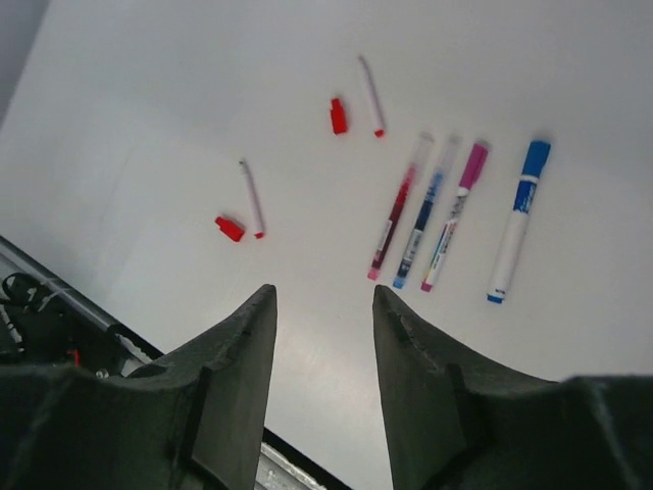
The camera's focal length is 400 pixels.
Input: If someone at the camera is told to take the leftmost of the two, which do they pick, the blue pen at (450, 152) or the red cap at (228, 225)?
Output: the red cap
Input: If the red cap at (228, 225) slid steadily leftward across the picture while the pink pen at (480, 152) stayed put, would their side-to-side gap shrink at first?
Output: no
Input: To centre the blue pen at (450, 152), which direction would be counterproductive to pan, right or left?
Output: left
